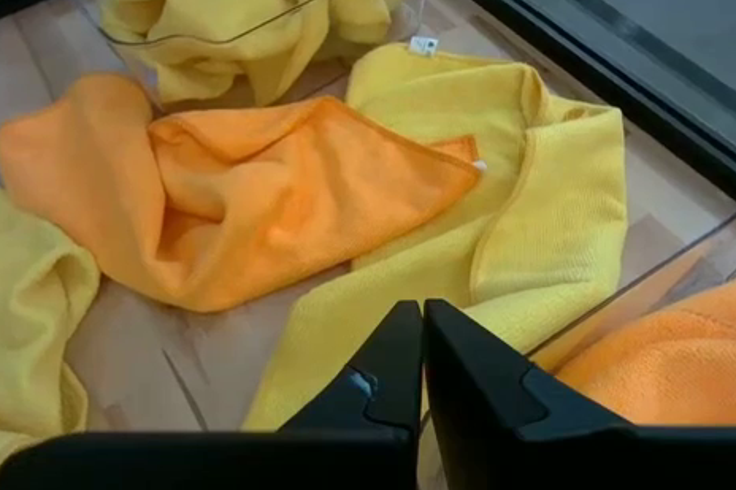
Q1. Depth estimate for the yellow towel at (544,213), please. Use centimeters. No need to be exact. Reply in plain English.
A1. Seen from the camera, the yellow towel at (544,213) lies at a depth of 32 centimeters.

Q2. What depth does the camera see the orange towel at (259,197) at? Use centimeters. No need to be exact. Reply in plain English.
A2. The distance from the camera to the orange towel at (259,197) is 32 centimeters.

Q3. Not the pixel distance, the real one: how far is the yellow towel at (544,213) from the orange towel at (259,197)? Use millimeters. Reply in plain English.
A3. The orange towel at (259,197) lies at a distance from the yellow towel at (544,213) of about 175 millimeters.

